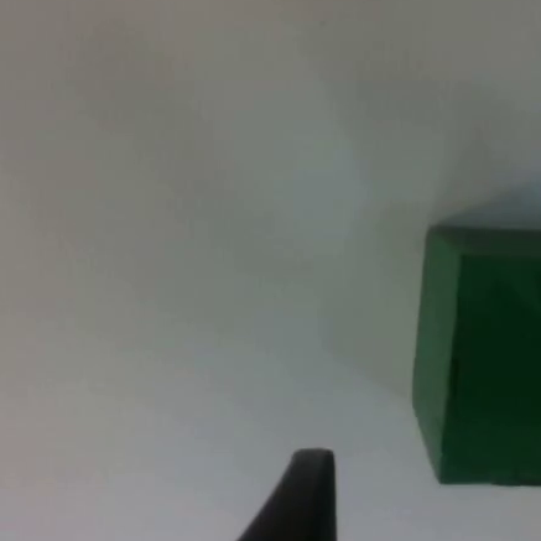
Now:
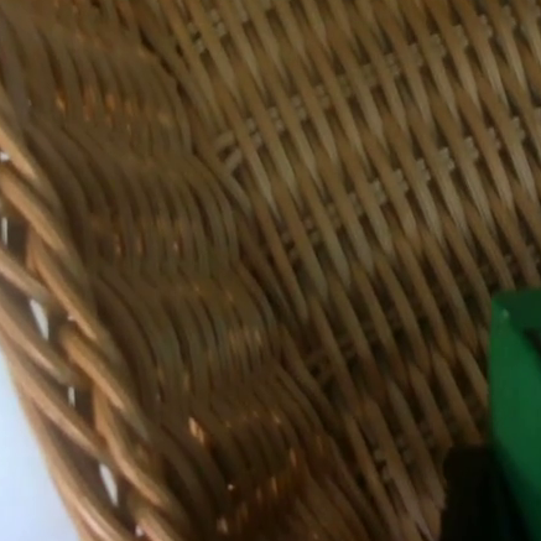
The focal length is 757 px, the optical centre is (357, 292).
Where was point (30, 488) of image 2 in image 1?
out of view
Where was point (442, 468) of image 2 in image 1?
on the gripper
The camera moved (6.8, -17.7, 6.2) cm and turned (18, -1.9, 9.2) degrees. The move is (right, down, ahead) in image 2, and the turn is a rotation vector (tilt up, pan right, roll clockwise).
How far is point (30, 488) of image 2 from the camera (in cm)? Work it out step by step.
In image 1: out of view, so can't triangulate
Estimated depth ≈ 15.8 cm
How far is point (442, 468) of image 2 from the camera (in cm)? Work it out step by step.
In image 1: it moves with the camera, so can't triangulate
Estimated depth ≈ 10.6 cm
